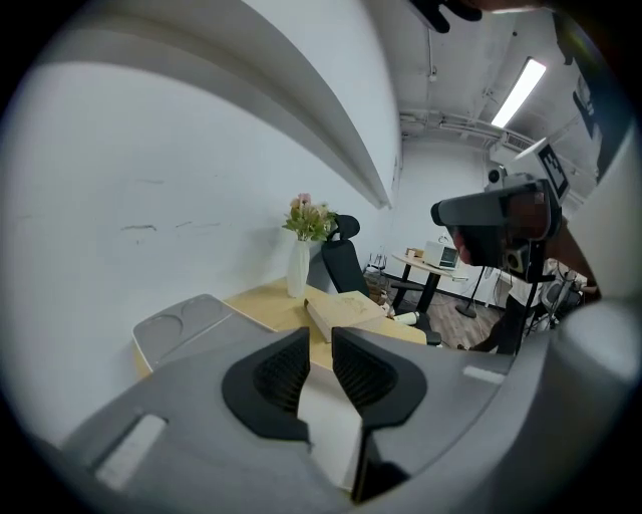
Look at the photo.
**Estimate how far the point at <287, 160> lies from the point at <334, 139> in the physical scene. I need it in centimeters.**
42.5 centimeters

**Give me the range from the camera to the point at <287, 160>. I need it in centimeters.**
54.9 centimeters

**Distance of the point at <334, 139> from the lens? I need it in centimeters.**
76.4 centimeters

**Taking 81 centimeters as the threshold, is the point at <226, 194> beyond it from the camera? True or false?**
false

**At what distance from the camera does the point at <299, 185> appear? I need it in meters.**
0.660 meters

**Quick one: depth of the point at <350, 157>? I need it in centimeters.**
99.6 centimeters

